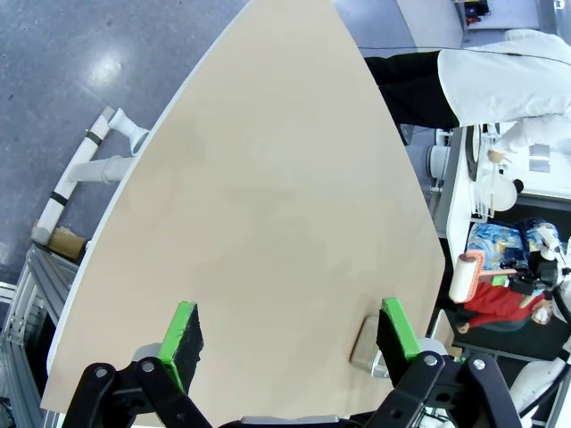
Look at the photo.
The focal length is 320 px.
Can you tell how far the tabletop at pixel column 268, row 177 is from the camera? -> 35.4 centimetres, roughly.
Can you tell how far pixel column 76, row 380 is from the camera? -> 20.4 centimetres, roughly.
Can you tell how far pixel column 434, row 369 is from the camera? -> 8.7 centimetres, roughly.
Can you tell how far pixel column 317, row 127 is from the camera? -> 41.4 centimetres, roughly.
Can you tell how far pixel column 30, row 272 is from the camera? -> 61.7 centimetres, roughly.
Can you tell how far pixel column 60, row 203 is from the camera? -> 80.9 centimetres, roughly.
